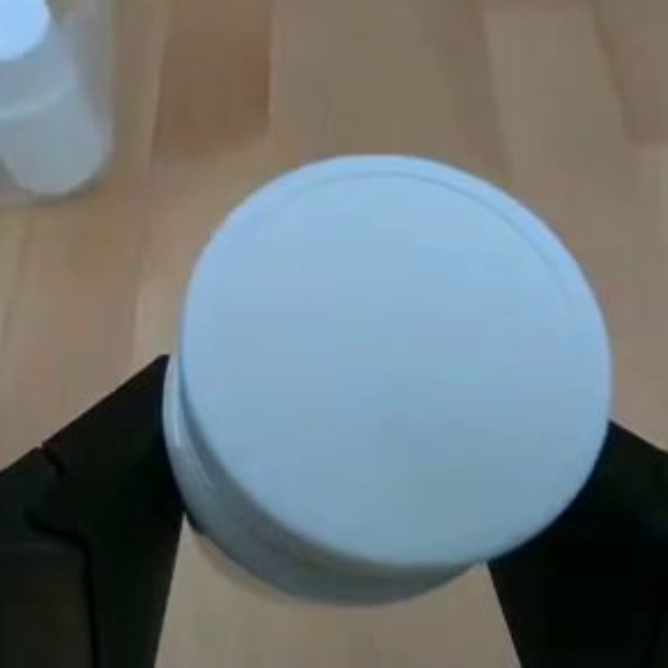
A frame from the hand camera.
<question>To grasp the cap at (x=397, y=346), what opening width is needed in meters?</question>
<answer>0.035 m.</answer>
